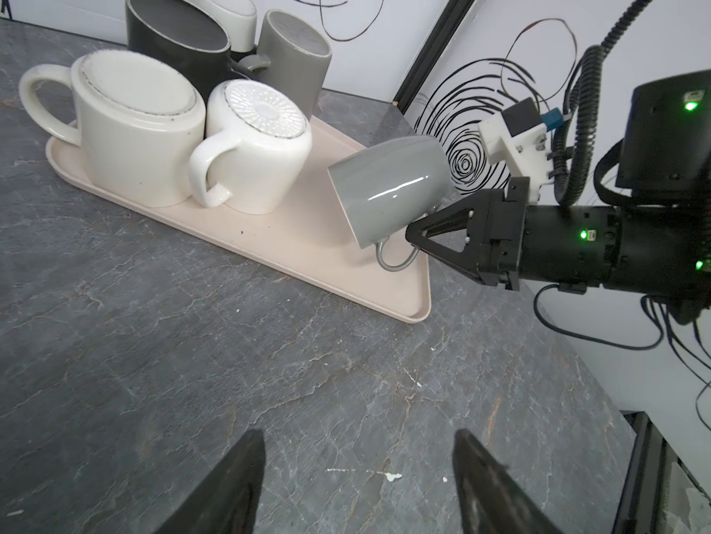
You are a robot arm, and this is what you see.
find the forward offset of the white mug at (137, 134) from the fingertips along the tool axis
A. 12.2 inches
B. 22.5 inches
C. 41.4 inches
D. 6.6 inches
D. 6.6 inches
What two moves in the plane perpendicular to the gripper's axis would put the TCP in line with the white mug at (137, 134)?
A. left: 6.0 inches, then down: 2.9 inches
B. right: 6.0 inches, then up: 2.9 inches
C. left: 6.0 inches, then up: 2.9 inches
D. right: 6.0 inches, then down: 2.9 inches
C. left: 6.0 inches, then up: 2.9 inches
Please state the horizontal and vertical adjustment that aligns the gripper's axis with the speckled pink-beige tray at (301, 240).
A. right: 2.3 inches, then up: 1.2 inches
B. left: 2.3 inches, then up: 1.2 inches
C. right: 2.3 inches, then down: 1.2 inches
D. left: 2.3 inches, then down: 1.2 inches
D. left: 2.3 inches, then down: 1.2 inches
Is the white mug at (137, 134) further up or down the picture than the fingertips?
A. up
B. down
A. up
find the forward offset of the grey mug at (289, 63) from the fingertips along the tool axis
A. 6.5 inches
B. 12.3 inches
B. 12.3 inches
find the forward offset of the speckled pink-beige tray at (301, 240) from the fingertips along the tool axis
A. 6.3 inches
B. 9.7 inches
B. 9.7 inches
